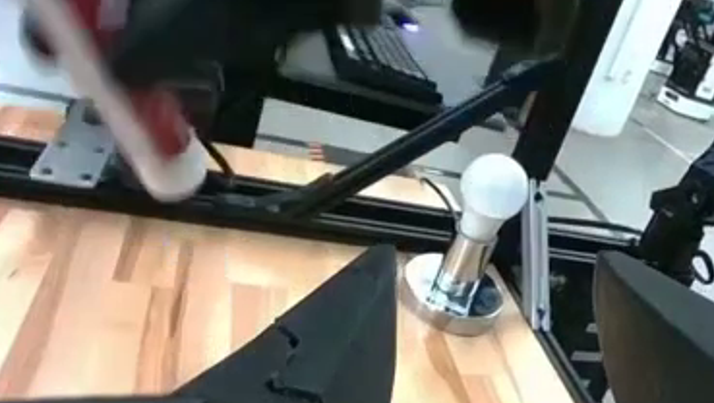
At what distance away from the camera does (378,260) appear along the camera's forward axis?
0.101 m

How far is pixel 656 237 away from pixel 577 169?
2.910 m

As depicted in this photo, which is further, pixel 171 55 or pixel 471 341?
pixel 471 341

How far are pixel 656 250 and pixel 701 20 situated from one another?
15.851 ft

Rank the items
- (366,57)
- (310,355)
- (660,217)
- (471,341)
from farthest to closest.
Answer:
(366,57)
(660,217)
(471,341)
(310,355)

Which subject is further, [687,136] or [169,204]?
[687,136]

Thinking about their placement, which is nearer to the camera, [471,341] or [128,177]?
[471,341]

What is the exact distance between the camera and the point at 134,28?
14.7 cm

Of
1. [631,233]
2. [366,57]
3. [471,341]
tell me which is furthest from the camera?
[366,57]

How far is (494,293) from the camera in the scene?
1.930 ft

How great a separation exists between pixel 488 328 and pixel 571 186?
2.852 meters

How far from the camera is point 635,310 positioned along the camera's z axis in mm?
84

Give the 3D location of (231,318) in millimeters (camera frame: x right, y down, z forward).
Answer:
(-92, 87, 495)

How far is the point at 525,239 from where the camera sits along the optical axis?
2.036 feet

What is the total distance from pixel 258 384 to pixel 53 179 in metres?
0.551

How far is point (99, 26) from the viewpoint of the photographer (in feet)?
0.479

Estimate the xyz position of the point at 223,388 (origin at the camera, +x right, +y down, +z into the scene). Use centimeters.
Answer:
(-1.3, 1.8, 6.4)

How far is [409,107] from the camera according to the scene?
895 mm

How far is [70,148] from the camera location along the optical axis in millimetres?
605

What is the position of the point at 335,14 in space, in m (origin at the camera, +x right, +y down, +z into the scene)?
(-0.006, -0.054, 0.181)

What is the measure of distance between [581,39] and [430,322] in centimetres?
29.4

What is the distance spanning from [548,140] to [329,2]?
0.472m

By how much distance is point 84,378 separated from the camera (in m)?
0.414
